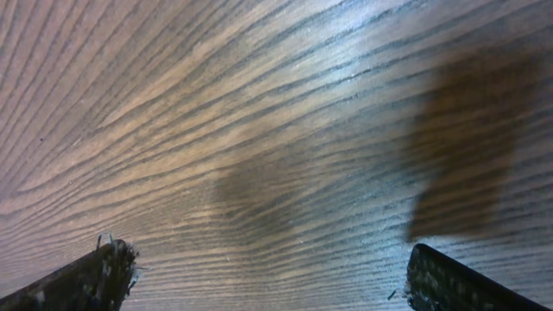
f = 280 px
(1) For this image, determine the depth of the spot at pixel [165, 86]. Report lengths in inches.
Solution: 5.1 in
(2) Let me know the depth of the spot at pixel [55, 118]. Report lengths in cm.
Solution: 17.5 cm
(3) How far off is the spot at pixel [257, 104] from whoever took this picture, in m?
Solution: 0.114 m
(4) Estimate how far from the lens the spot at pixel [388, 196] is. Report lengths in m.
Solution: 0.105 m
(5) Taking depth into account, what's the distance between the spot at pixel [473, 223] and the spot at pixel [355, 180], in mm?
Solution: 41 mm
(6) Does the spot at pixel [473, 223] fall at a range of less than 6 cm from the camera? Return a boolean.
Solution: false
